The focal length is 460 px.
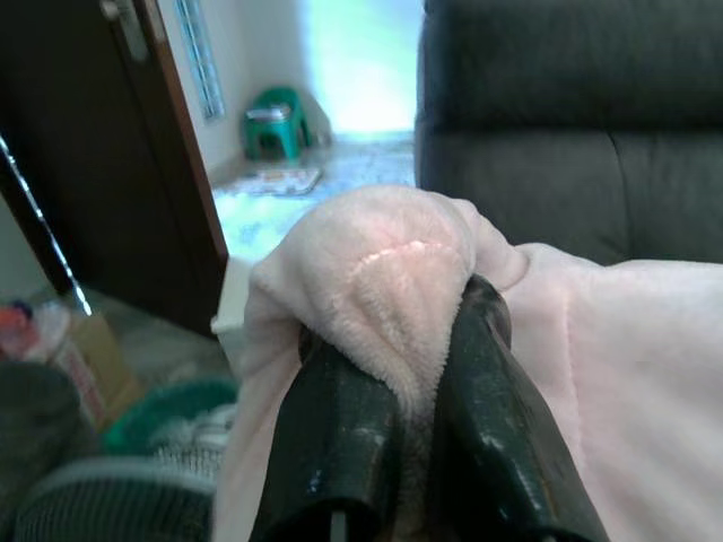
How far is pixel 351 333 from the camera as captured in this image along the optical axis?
6.0 cm

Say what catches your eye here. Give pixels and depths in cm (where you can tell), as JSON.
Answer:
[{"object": "small green stool", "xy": [276, 121]}, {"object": "green basket", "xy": [170, 412], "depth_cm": 92.0}]

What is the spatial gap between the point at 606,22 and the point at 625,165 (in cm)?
18.0

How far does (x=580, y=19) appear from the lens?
0.559 meters

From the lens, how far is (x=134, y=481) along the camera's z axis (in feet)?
1.371

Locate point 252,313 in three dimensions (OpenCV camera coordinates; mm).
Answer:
(-26, 10, 105)

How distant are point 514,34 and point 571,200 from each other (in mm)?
228

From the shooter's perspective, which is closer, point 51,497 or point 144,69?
point 51,497

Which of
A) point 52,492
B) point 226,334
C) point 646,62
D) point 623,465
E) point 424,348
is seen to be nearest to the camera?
point 424,348

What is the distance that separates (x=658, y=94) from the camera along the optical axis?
0.574 m

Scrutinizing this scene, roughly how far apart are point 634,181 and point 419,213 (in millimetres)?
653

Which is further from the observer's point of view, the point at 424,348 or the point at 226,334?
the point at 226,334

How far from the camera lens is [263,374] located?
0.115m

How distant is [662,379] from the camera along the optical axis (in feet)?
0.320

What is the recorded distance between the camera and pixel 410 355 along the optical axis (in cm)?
6.0

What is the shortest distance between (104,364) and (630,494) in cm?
101.0

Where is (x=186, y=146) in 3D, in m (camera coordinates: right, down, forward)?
(-0.396, -0.273, 1.027)

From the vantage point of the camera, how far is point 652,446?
0.299 ft
